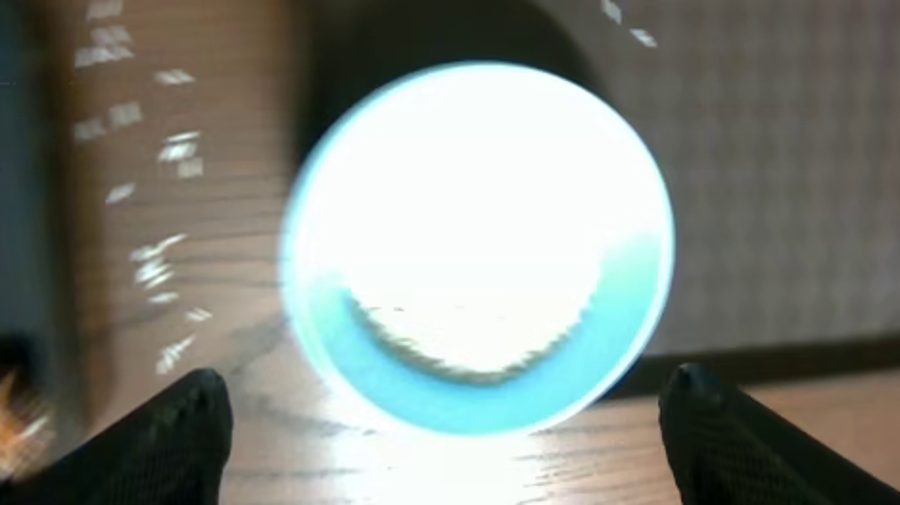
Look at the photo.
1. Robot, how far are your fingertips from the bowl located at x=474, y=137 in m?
0.118 m.
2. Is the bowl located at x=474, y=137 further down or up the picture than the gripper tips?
Up.
